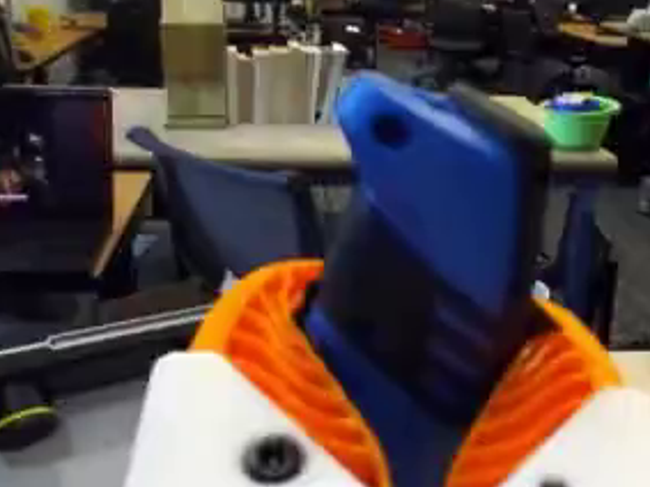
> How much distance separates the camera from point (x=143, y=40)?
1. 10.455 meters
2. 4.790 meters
2
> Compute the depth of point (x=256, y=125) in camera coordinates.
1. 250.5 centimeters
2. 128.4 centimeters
1
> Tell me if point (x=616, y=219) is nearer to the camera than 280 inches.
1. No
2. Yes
2
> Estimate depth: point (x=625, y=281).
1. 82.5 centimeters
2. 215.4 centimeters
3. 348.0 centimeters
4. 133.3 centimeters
3
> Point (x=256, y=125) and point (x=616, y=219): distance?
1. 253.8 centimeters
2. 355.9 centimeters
1
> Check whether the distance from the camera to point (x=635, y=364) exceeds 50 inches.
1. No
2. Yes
1
